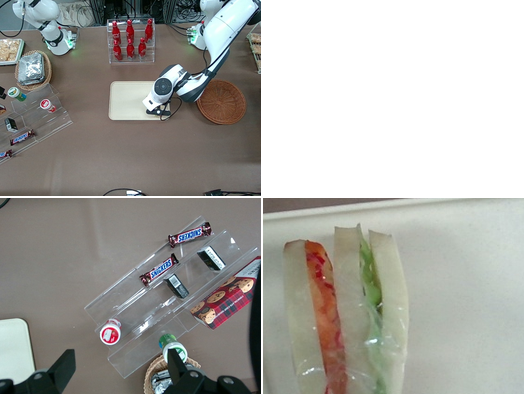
Find the depth of the sandwich located at column 349, row 360.
14.2 cm
Please compare the surface at column 302, row 307 and the surface at column 482, row 376 and say which is nearer to the camera.
the surface at column 302, row 307
Report the depth value at the surface at column 372, row 334.
14.6 cm
Range to the surface at column 483, row 274?
21.9 cm
